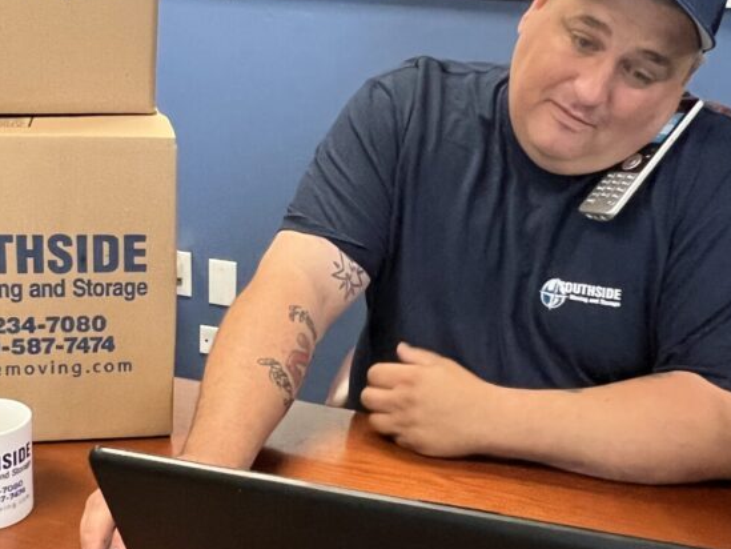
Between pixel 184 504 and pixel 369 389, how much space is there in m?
0.60

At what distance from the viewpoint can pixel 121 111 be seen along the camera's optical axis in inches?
43.8

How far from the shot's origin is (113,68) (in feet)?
3.59

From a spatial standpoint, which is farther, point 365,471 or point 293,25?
point 293,25

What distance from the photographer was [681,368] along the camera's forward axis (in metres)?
1.27

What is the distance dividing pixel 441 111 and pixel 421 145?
7 cm

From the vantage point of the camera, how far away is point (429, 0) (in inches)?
83.9

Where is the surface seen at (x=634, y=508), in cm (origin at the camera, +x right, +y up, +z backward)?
(28, -25, -107)

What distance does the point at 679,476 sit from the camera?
1.14m

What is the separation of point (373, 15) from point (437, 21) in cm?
14

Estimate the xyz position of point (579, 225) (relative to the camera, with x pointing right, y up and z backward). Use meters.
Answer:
(0.29, 0.07, -1.38)

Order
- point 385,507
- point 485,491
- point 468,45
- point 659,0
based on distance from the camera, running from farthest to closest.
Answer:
point 468,45 → point 659,0 → point 485,491 → point 385,507

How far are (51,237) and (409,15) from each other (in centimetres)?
128

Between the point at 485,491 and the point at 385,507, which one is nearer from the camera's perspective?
the point at 385,507

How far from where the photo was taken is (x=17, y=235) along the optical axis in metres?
1.05

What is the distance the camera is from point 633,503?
109cm

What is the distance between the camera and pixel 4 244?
105 centimetres

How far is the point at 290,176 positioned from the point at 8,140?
134cm

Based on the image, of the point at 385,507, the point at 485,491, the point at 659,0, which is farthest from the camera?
the point at 659,0

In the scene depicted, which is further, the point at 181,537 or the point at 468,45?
the point at 468,45

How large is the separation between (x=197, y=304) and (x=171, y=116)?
47 centimetres

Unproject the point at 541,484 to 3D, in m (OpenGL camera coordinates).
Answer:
(0.19, -0.23, -1.10)

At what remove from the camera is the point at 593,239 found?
4.51ft
